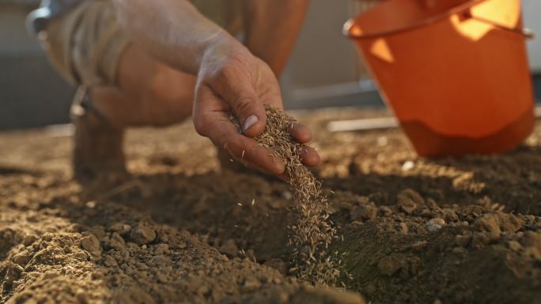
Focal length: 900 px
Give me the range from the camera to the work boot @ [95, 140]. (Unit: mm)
approximately 1510 mm
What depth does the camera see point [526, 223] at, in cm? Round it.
approximately 92 cm
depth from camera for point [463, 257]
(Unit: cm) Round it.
approximately 86 cm
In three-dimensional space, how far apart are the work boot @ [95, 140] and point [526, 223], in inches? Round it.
approximately 32 in
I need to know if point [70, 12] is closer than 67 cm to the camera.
no
